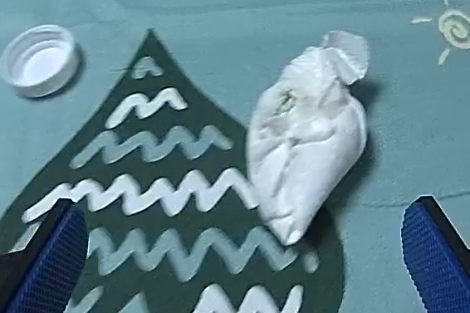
<question>Which is horizontally closer to the image's left edge, the tissue or the lid?
(A) the lid (B) the tissue</question>
<answer>(A)</answer>
<question>Of the two upright gridlines in a rule-of-thirds overlay, which one, left or right, is closer to the tissue?
(A) left (B) right</question>
<answer>(B)</answer>
<question>Which way must the camera pan, right or left, for the lid to leave the frame without ever passing the middle?
(A) right (B) left</question>
<answer>(A)</answer>
